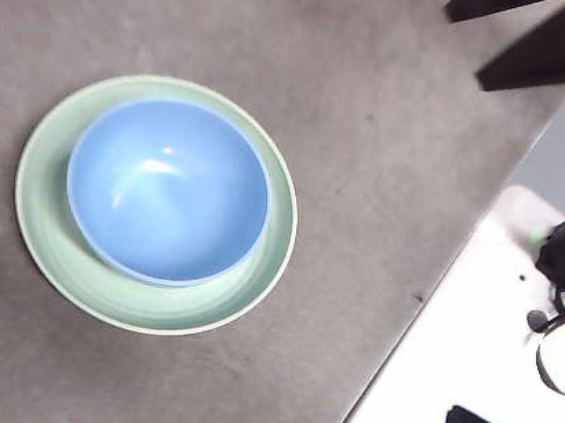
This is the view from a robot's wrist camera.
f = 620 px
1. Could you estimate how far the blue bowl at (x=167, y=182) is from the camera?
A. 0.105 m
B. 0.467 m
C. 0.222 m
B.
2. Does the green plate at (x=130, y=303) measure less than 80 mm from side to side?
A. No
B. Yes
A.
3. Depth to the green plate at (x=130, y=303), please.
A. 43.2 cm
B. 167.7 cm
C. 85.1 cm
A.
